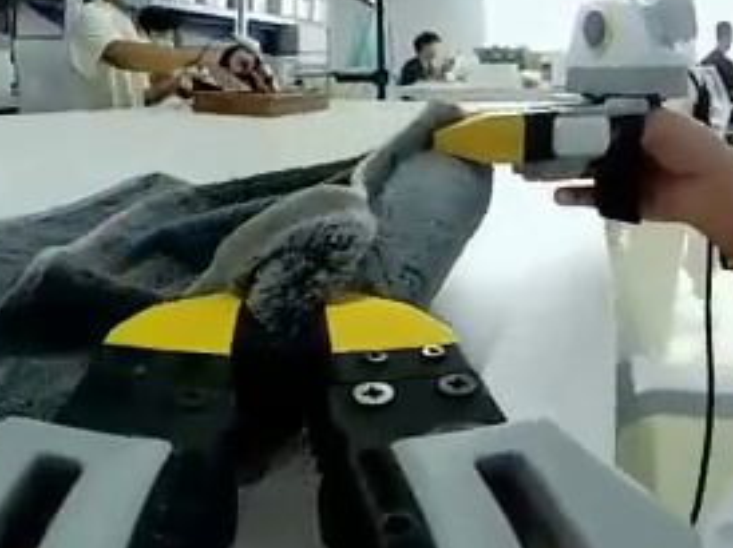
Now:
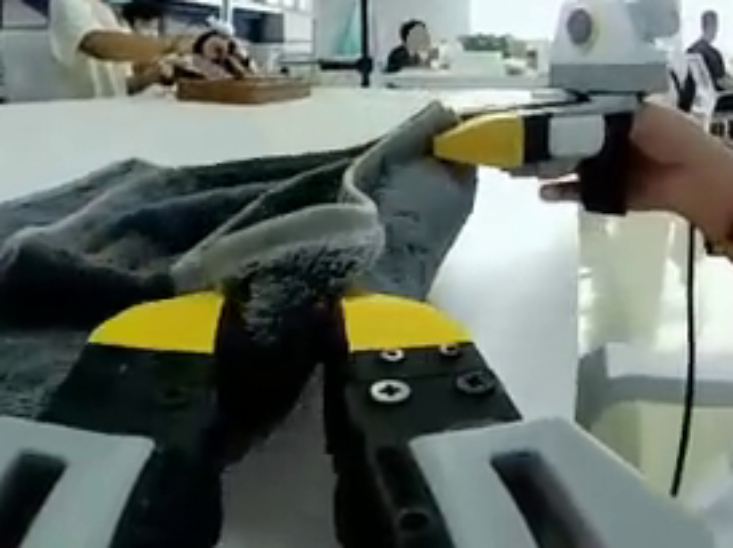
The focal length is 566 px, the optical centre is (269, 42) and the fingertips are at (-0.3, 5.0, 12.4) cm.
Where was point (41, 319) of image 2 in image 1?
[68, 342]
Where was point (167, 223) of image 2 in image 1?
[186, 240]
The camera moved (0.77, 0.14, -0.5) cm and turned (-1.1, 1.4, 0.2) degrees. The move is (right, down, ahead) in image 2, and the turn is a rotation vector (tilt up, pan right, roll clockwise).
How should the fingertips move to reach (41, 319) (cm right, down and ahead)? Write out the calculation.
Match in image 1: (68, 342)
Lens distortion: too large to triangulate
Estimated depth ≈ 20.2 cm
Right of the camera ≈ -9.5 cm
Down from the camera ≈ 11.6 cm
From the fingertips = (right, down, depth) - fingertips = (-9.5, 11.6, 20.2) - (-0.3, 5.0, 12.4) = (-9.2, 6.6, 7.8) cm
Is that point where the fingertips would close? no
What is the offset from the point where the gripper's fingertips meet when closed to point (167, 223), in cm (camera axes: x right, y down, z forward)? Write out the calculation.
Match in image 1: (186, 240)
Lens distortion: too large to triangulate
Estimated depth ≈ 27.4 cm
Right of the camera ≈ -5.2 cm
Down from the camera ≈ 9.2 cm
From the fingertips = (right, down, depth) - fingertips = (-5.2, 9.2, 27.4) - (-0.3, 5.0, 12.4) = (-4.9, 4.2, 15.0) cm
Is that point where the fingertips would close? no
